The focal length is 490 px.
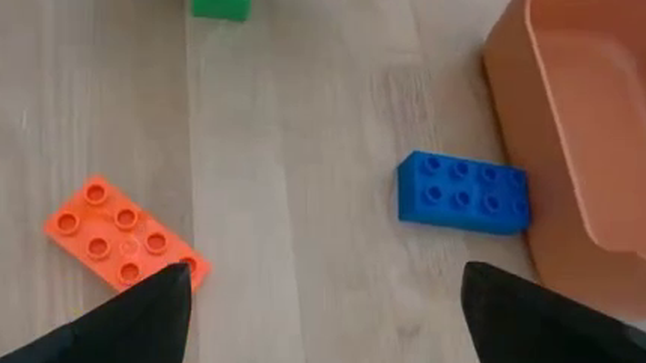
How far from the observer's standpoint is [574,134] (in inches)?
12.30

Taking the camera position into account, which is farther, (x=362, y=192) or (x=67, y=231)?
(x=362, y=192)

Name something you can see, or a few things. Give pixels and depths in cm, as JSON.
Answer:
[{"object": "blue block", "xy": [463, 192], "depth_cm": 24.5}, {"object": "flat orange block", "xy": [121, 240], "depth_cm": 18.6}]

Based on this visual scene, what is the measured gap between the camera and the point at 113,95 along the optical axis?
8.97 inches

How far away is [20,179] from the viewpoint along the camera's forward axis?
7.87 inches

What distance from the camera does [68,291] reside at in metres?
0.190

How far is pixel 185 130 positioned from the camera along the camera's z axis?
0.233 m

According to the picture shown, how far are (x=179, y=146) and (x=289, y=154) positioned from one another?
0.178ft

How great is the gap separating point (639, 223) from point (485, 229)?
107 mm

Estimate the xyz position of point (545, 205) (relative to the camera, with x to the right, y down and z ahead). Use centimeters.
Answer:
(10.9, 1.2, 25.1)

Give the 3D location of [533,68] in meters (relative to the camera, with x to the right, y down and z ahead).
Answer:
(0.105, -0.056, 0.257)

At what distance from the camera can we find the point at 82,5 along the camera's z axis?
0.240m

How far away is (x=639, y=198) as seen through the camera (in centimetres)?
30.7

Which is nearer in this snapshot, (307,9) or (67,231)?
(67,231)

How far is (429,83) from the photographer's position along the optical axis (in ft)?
0.961

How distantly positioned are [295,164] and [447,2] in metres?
0.161

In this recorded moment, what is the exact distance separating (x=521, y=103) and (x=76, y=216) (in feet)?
0.738

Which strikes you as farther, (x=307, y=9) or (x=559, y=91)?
(x=559, y=91)
